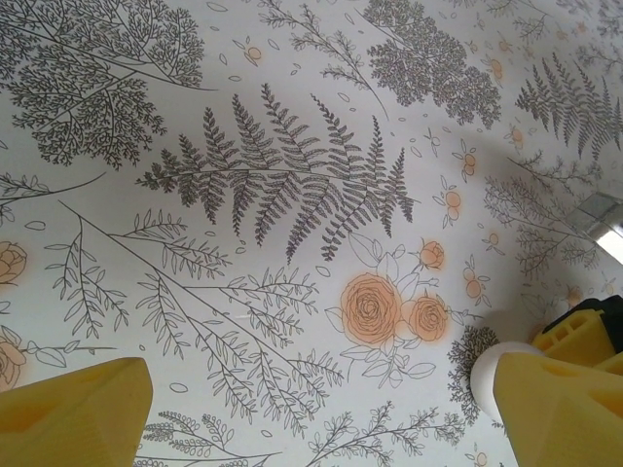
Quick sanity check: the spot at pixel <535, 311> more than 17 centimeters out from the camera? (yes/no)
yes
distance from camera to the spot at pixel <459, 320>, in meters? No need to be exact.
0.24 meters
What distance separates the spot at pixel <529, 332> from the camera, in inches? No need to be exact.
10 inches
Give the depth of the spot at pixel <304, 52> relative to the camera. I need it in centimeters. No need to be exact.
23 centimeters
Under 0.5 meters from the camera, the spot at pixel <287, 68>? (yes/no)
yes
